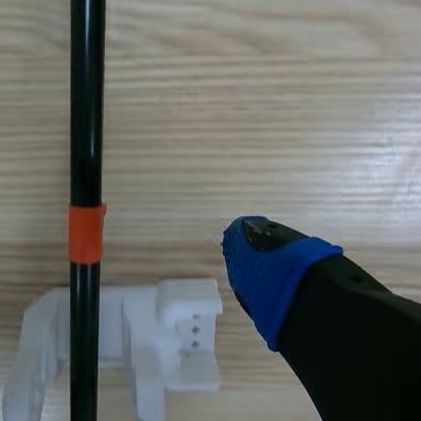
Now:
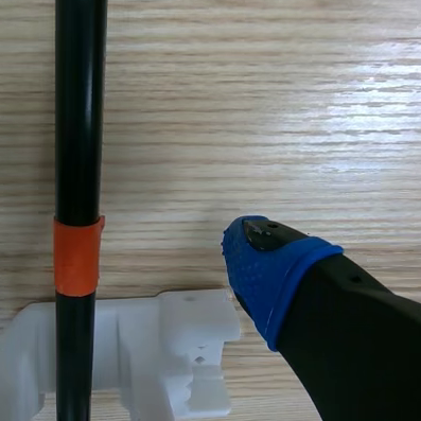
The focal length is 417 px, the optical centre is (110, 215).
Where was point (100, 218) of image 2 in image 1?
[103, 204]
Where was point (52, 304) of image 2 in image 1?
[70, 289]
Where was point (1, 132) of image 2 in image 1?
[34, 147]
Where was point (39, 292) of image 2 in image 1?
[59, 278]
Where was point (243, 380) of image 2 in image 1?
[238, 370]
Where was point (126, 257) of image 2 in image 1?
[130, 249]
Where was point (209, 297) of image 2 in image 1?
[198, 284]
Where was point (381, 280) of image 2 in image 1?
hidden
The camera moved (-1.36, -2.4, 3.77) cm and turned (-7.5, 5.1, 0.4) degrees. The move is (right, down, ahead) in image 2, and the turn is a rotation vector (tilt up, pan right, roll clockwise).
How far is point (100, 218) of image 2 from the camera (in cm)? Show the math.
Match in image 1: (103, 204)
Lens distortion: small
With the camera's turn undone = (103, 204) rotated by (7.5, -5.1, -0.4) degrees = (65, 149)
Shift in y = 149 - 218 = -69 px
Pixels from centre = 149 - 215 = -66 px
Depth = (focal length × move down - pixels from centre × move ahead) / shift = (417 × (-2.4) - (-66) × 3.77) / (-69) = (-1000.8 - (-248.82)) / (-69) = -751.98 / (-69) = 10.9 cm
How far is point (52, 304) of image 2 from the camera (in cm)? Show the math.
Match in image 1: (70, 289)
Lens distortion: small
With the camera's turn undone = (70, 289) rotated by (7.5, -5.1, -0.4) degrees = (33, 235)
Shift in y = 235 - 304 = -69 px
Pixels from centre = 235 - 215 = 20 px
Depth = (focal length × move down - pixels from centre × move ahead) / shift = (417 × (-2.4) - 20 × 3.77) / (-69) = (-1000.8 - 75.4) / (-69) = -1076.2 / (-69) = 15.6 cm
